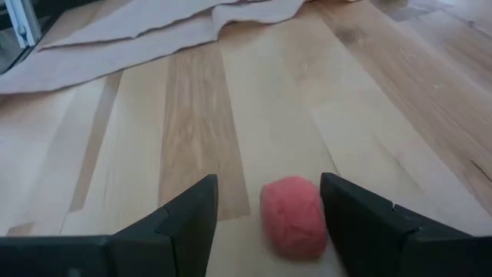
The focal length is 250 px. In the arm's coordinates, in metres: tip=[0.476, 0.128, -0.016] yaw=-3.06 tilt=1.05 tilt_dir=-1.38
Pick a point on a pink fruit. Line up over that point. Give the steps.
Pink fruit: at (294, 215)
Where the gripper would land: (270, 181)
Error right in the image: about 0.008 m
Error up in the image: about -0.018 m
Image right, in the arm's axes = (cos(yaw), sin(yaw)) = (cos(-3.06), sin(-3.06)) = (-0.997, -0.082)
Image up, in the arm's axes = (-sin(yaw), cos(yaw)) = (0.082, -0.997)
Move = error right * image right + error up * image up = 0.008 * (-0.997, -0.082) + (-0.018) * (0.082, -0.997) = (-0.009, 0.017) m
Goal = tip + move = (0.476, 0.128) + (-0.009, 0.017) = (0.467, 0.145) m
Length of the move = sqrt((-0.009)^2 + 0.017^2) = 0.019 m
Lined up to begin with (within 0.02 m)? 0.019 < 0.02, so yes
